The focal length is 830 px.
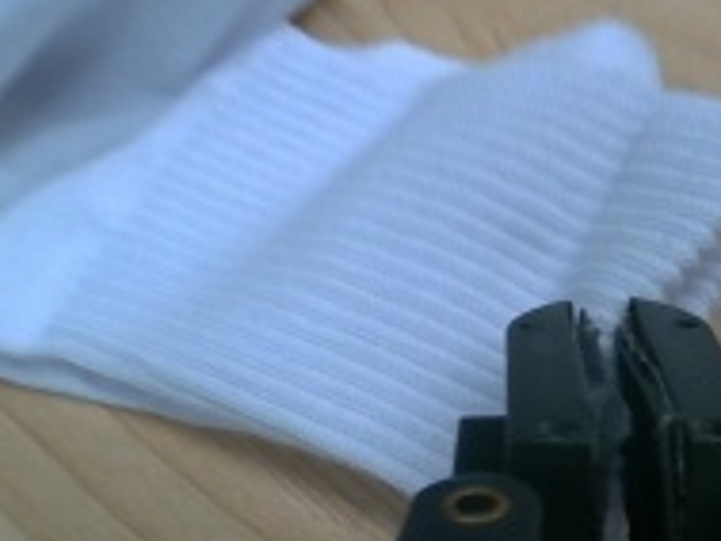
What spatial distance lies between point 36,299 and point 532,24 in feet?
0.346

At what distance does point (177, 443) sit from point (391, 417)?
0.171 ft

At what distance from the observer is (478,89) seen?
146mm

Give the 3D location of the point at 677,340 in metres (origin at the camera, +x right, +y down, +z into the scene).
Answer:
(0.034, 0.008, 0.085)

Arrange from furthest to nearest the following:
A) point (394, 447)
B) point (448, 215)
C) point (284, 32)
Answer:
point (284, 32)
point (448, 215)
point (394, 447)

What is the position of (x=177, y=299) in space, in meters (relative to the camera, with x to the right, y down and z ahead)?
(-0.029, 0.005, 0.145)

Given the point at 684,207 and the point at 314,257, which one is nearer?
the point at 684,207

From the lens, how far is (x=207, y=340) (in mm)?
136

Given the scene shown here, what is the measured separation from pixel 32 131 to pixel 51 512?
2.67 inches

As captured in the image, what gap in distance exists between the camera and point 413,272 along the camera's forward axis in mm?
124

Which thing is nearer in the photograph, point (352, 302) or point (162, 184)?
point (352, 302)

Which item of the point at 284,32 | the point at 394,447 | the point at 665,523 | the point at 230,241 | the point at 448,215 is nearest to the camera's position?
the point at 665,523

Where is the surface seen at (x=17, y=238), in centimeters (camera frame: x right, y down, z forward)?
(-5.8, -0.5, 15.9)

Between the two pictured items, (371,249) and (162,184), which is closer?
(371,249)

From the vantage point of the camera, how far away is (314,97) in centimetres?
16.6

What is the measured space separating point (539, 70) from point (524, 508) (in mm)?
91

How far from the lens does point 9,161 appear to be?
0.165m

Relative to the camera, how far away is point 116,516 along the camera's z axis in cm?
13.7

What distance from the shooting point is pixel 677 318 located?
0.293 feet

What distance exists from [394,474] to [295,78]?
9.4 cm

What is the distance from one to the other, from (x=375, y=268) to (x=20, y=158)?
73 millimetres

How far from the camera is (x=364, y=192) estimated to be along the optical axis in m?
0.143

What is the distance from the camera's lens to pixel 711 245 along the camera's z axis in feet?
0.332
